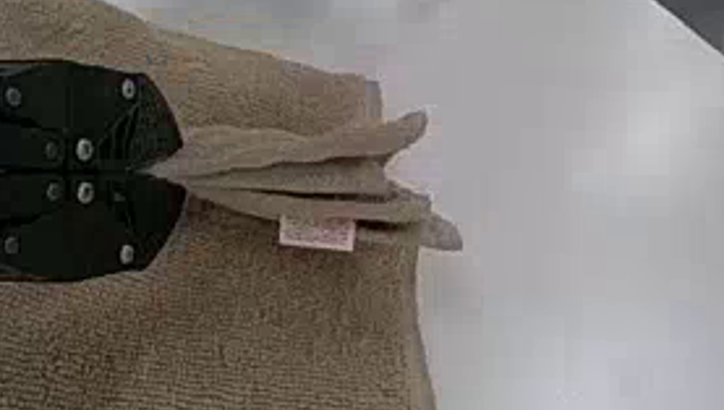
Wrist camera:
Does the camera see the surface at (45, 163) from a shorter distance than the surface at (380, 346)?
yes
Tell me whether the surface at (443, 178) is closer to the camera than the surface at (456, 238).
no
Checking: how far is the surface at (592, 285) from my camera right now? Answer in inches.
12.9
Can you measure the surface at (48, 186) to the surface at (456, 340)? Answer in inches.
7.5
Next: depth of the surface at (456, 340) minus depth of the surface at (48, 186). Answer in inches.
5.3
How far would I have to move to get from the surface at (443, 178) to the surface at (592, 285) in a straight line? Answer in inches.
4.2
